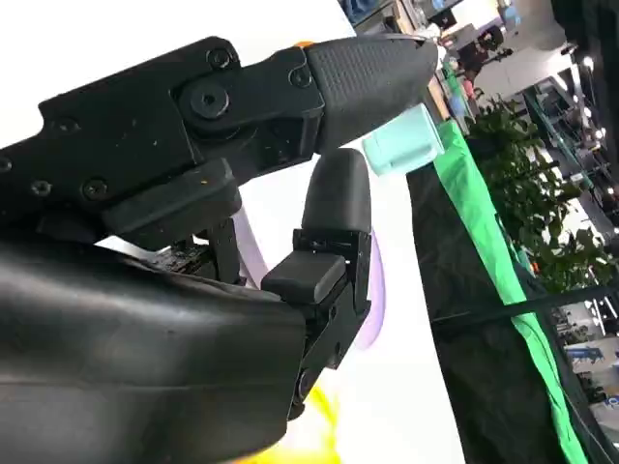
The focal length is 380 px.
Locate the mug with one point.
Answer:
(405,140)

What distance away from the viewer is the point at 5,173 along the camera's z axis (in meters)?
0.05

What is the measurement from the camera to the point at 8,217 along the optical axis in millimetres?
55
